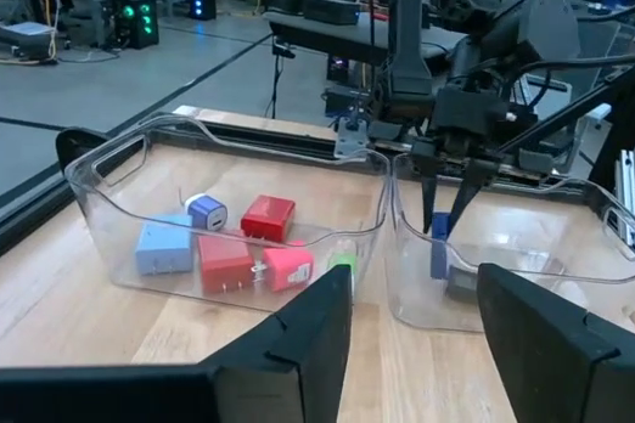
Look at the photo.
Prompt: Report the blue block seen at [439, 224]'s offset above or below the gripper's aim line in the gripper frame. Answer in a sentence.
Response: For the arm to point straight at the blue block seen at [439, 224], its up/down shift in gripper coordinates is 9.4 centimeters down.

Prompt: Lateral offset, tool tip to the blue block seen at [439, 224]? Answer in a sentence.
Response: The arm's lateral step to align the jaws with the blue block seen at [439, 224] is 5.1 centimeters to the right.

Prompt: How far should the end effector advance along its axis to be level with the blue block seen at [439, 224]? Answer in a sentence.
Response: The along-axis distance from the fingertips to the blue block seen at [439, 224] works out to 26.7 centimeters.

